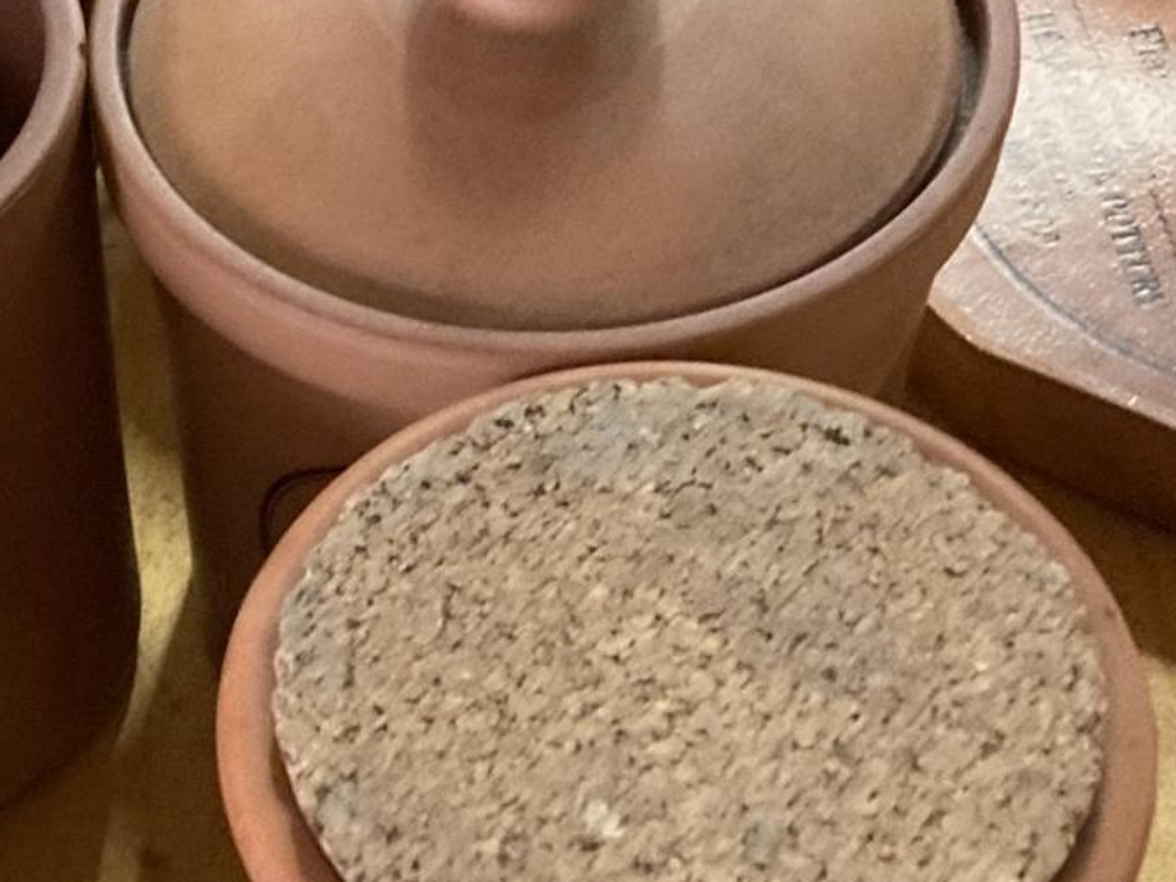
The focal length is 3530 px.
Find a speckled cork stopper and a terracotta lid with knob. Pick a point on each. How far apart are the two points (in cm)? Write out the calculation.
Speckled cork stopper: at (686, 709), depth: about 41.7 cm
Terracotta lid with knob: at (552, 55), depth: about 47.2 cm
Offset in the image plane: about 8.6 cm
Depth offset = 47.2 - 41.7 = 5.5 cm
Total distance = sqrt(offset in the image plane^2 + depth offset^2) = sqrt(8.6^2 + 5.5^2) = 10.2 cm
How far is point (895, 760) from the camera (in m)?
0.412
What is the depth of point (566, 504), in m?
0.436
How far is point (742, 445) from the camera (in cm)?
44.0
